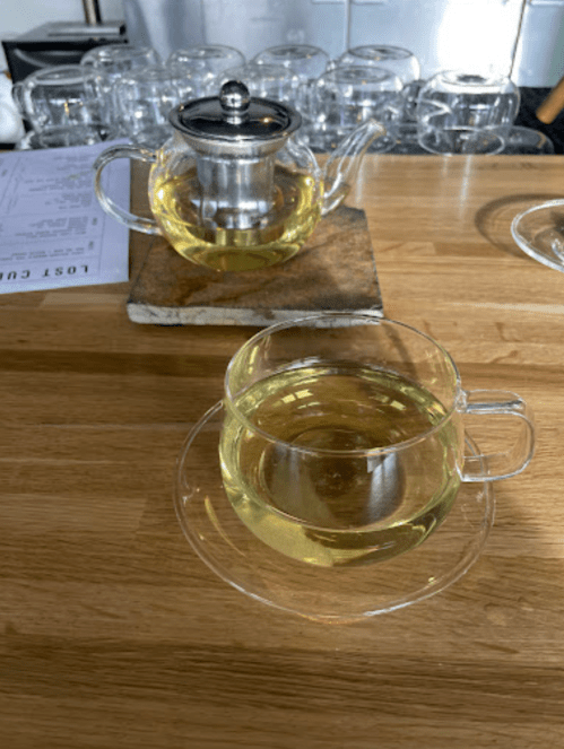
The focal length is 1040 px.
how far apart the glass teapot at x=239, y=180 and the glass saucer at x=305, y=576
Measure in cm.
Answer: 24.1
Depth to the glass teacup at x=353, y=437, please. Measure in cm.
Answer: 49.1
How much farther from the viewer is the glass teapot at x=239, y=180 than the spot at x=364, y=426? Measure in cm.
Answer: 9.0
Depth of the metal infuser lid at x=235, y=116 from the viewer? Measure in cm.
Answer: 56.6
